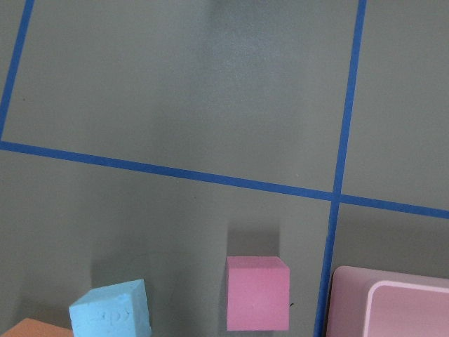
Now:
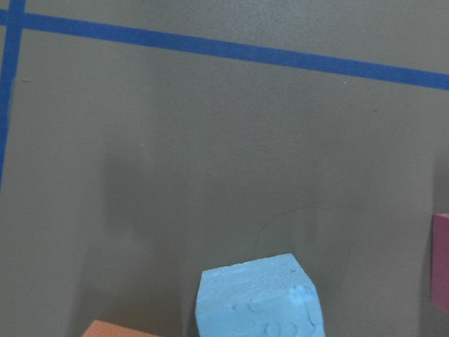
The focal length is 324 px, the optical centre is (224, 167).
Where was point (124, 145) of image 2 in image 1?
[51, 214]
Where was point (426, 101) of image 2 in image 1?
[223, 192]
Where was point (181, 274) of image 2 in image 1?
[79, 290]
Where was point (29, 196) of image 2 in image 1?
out of view
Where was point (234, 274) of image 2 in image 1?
[104, 290]
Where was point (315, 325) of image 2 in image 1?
[129, 313]
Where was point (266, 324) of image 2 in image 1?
[104, 312]
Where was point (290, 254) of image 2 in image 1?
[142, 279]
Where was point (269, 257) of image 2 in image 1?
[131, 281]
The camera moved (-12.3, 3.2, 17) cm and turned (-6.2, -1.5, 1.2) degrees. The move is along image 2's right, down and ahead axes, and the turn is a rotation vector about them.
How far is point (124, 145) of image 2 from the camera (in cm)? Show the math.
Same point in image 1: (51, 214)
Lens distortion: small
Corrected for the turn = (51, 214) rotated by (6.2, 1.5, -1.2) degrees = (64, 182)
Parallax in x = 64 - 124 = -60 px
Pixels from centre = 64 - 224 = -160 px
Depth = (focal length × move right - pixels from centre × move ahead) / parallax = (324 × (-12.3) - (-160) × 17) / (-60) = (-3985.2 - (-2720)) / (-60) = -1265.2 / (-60) = 21.1 cm
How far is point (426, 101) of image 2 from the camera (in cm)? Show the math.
Same point in image 1: (223, 192)
Lens distortion: small
Corrected for the turn = (223, 192) rotated by (6.2, 1.5, -1.2) degrees = (232, 157)
Parallax in x = 232 - 426 = -194 px
Pixels from centre = 232 - 224 = 8 px
Depth = (focal length × move right - pixels from centre × move ahead) / parallax = (324 × (-12.3) - 8 × 17) / (-194) = (-3985.2 - 136) / (-194) = -4121.2 / (-194) = 21.2 cm
